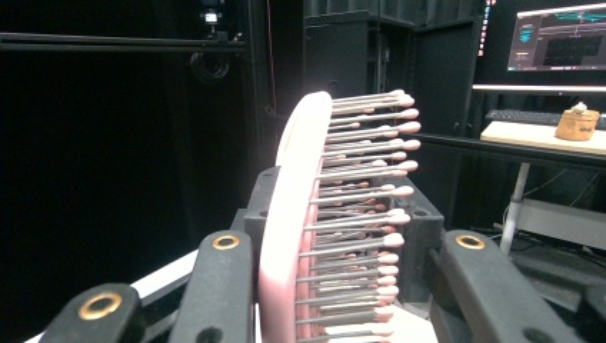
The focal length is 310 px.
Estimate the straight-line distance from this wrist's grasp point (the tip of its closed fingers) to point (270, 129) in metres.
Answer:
1.29

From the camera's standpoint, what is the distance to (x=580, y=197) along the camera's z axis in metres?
1.41

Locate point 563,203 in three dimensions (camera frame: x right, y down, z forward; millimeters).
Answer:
(1236, 152, 1457)

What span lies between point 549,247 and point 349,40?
154.4cm

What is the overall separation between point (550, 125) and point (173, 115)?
1.35 meters

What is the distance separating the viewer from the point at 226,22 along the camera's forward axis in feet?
3.95

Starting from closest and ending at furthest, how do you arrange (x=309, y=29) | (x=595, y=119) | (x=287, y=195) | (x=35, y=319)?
(x=287, y=195) < (x=595, y=119) < (x=35, y=319) < (x=309, y=29)

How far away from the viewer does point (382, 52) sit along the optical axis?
1.72 meters

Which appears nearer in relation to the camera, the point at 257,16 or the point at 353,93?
the point at 257,16

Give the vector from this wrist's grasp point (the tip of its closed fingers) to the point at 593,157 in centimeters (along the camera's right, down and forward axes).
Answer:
(67.8, -3.9, 61.6)

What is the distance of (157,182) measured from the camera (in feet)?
3.83

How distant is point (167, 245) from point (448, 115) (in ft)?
4.38

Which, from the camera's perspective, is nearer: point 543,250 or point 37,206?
point 37,206

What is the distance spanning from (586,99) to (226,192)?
146.8 cm

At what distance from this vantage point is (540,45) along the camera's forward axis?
3.770ft

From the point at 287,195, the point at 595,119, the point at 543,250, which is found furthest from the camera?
the point at 543,250

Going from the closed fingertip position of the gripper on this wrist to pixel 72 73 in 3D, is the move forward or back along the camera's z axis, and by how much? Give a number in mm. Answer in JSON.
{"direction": "forward", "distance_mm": 781}

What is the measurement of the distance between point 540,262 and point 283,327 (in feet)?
6.43

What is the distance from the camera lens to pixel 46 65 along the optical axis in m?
0.84

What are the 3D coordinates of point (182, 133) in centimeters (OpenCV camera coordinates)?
(-46.7, -14.7, 120.6)

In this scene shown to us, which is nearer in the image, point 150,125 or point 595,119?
point 595,119

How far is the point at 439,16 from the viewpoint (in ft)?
5.57

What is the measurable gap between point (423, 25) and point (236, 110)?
118.1 centimetres

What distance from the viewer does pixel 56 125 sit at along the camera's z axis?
0.89 metres

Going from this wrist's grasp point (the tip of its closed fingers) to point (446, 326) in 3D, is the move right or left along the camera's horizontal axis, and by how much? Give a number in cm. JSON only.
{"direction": "right", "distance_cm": 2.5}

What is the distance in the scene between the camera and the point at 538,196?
1.50 m

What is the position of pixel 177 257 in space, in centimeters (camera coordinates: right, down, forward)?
(-52.4, 36.4, 130.4)
